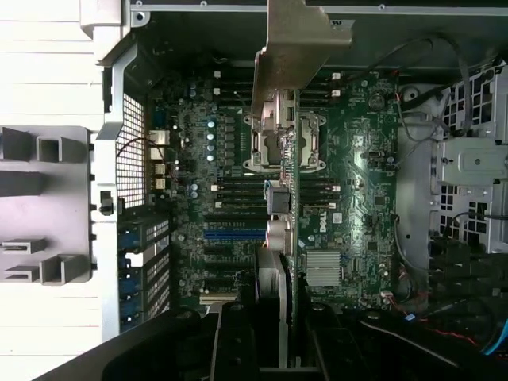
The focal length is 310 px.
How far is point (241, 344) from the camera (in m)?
0.083
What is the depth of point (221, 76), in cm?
38.0
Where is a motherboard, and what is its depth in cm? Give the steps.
Position in the image: (212, 180)
Endpoints: (152, 192), (396, 188)
Size in pixels = √((396 − 152)² + (192 − 188)²) = 244 px
Real size ≈ 30.4 cm
Depth = focal length × real size / size in pixels = 310 × 30.4 / 244 = 38.6 cm
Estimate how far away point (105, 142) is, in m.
0.242
